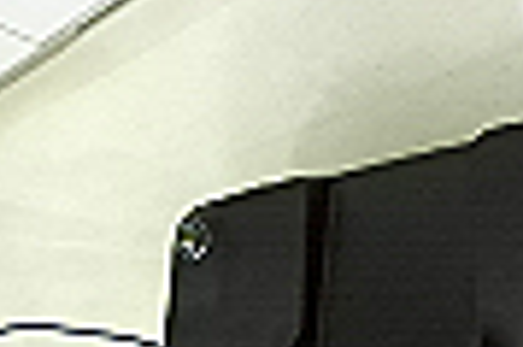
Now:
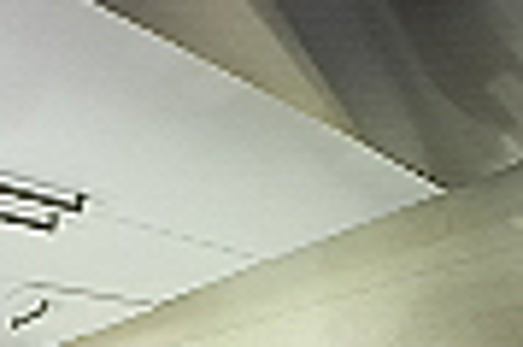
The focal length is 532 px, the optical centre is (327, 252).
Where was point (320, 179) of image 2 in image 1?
out of view
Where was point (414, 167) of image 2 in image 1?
out of view
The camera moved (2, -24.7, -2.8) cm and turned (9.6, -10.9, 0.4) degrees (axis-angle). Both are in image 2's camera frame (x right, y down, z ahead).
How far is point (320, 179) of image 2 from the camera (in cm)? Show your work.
Match in image 1: out of view, so can't triangulate
Estimated depth ≈ 84.7 cm
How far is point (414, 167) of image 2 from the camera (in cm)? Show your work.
Match in image 1: out of view, so can't triangulate
Estimated depth ≈ 81.1 cm
